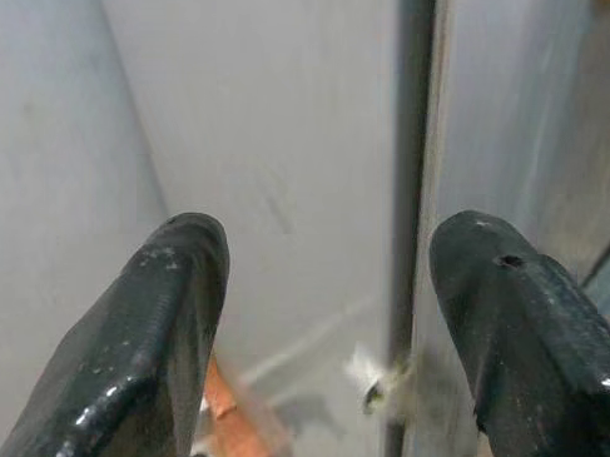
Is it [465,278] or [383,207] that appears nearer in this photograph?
[465,278]

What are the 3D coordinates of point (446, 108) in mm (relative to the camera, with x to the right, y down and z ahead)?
(36, -31, 130)

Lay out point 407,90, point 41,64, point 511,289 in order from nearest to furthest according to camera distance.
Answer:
point 511,289 < point 407,90 < point 41,64

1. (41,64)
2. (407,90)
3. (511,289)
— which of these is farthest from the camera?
(41,64)

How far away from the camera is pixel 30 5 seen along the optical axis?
45.2 centimetres

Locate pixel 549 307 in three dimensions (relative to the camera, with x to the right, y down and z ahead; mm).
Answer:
(32, 10, 67)

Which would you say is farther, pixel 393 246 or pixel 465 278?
pixel 393 246

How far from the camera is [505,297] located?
0.073 meters

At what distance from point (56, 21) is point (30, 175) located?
0.535 ft

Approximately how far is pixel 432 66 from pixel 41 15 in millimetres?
462

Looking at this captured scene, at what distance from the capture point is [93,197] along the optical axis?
1.905ft

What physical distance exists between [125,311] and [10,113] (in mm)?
517

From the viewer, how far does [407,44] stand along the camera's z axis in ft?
0.409

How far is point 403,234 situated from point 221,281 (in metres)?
0.087

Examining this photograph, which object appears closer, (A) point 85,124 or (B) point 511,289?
(B) point 511,289

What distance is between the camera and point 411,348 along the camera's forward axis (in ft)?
0.669

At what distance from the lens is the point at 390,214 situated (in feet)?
0.527

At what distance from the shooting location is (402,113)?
0.136m

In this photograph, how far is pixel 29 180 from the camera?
53.3 centimetres

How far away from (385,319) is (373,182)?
6.3 cm

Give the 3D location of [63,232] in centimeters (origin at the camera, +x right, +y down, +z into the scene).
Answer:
(-28.1, 0.5, 58.4)

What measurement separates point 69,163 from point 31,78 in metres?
0.099

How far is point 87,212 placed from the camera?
0.586m
